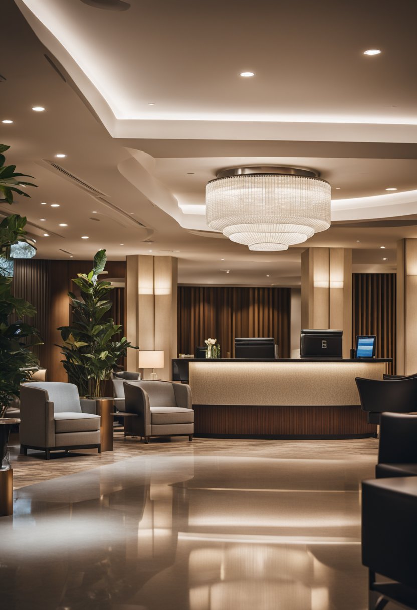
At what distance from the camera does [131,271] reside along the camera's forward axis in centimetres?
1479

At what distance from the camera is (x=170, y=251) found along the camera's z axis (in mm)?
14188

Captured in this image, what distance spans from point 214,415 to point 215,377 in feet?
1.84

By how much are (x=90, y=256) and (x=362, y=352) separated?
6962 millimetres

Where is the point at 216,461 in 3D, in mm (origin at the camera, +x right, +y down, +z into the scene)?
(89, 1786, 7957)

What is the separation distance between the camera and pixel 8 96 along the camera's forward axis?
17.8ft

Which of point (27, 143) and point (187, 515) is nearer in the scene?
point (187, 515)

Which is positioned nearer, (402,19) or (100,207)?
(402,19)

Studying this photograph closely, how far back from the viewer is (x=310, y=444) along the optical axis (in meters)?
9.76

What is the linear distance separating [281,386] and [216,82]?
209 inches

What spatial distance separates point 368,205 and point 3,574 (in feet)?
28.3

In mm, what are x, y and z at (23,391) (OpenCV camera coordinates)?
(-2227, 1036, 8414)

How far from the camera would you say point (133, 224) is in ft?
36.4

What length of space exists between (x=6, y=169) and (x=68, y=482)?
3216mm

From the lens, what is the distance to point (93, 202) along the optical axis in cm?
948

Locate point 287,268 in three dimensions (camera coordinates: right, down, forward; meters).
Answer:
(1.99, -0.91, 17.56)

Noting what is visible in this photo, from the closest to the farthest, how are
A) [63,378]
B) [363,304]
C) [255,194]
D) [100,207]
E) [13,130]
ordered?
[13,130], [255,194], [100,207], [63,378], [363,304]

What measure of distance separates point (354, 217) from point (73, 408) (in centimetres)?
522

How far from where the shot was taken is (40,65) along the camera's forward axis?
4805 mm

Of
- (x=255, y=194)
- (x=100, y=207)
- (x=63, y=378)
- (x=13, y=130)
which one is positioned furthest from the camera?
(x=63, y=378)

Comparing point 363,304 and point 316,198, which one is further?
point 363,304

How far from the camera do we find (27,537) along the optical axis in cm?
456

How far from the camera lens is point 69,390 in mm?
8875
